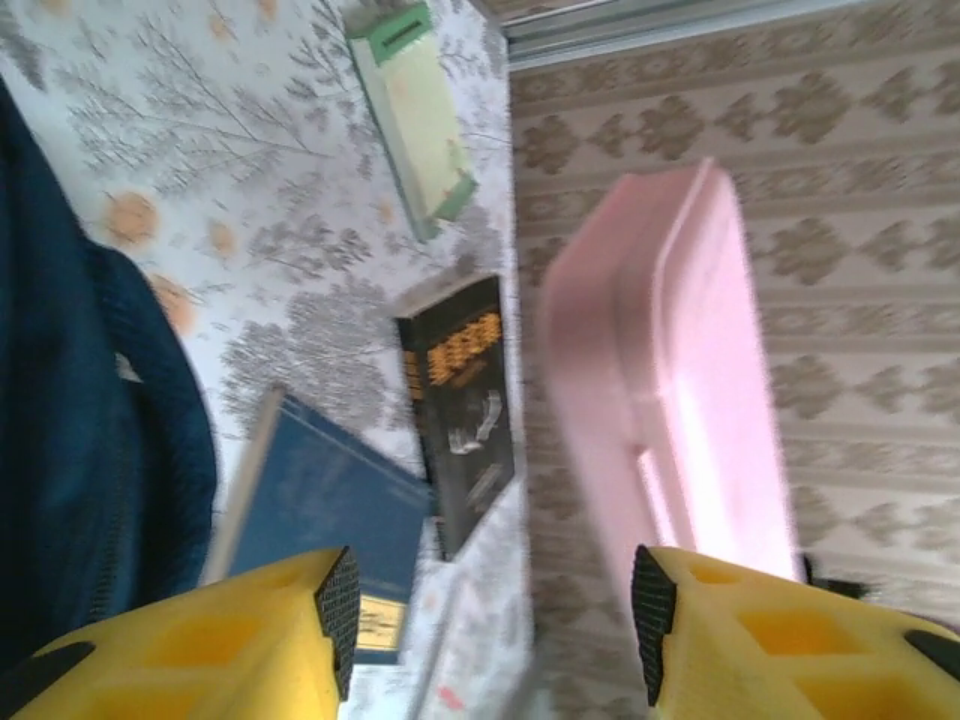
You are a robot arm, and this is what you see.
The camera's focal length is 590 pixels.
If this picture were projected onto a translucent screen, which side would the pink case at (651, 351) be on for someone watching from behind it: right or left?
Left

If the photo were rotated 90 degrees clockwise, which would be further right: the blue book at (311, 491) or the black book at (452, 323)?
The black book

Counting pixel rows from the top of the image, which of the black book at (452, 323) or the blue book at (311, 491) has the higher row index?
The blue book

